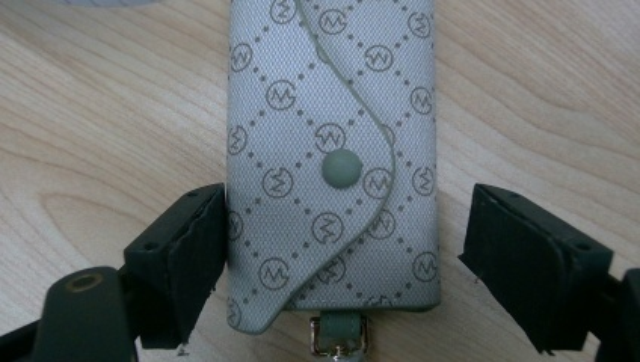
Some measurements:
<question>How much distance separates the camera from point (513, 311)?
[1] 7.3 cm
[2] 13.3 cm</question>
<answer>[1] 7.3 cm</answer>
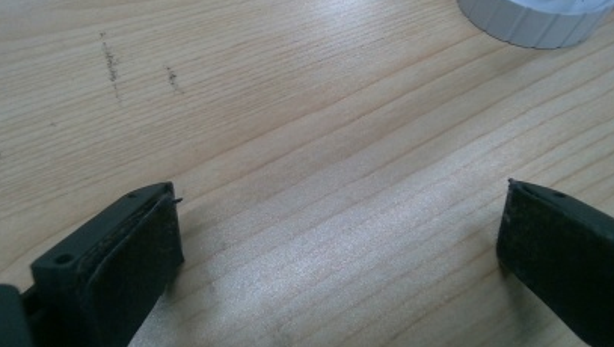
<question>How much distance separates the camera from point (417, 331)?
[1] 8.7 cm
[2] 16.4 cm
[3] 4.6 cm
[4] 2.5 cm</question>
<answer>[1] 8.7 cm</answer>
